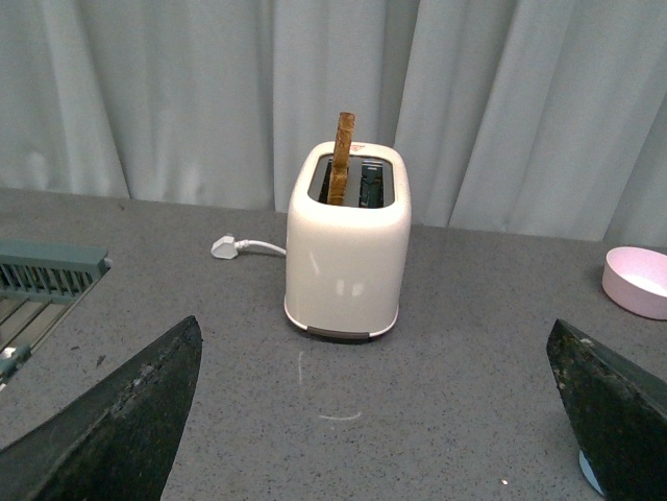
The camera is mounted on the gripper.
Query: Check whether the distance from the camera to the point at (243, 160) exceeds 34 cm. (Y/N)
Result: Y
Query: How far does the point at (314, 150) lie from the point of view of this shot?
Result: Looks like 51.8 cm.
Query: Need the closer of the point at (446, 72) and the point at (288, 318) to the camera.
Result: The point at (288, 318) is closer.
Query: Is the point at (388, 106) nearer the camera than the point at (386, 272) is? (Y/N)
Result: N
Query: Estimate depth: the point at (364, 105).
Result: The depth is 62.9 cm.
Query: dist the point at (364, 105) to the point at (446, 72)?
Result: Best guess: 12.6 cm.
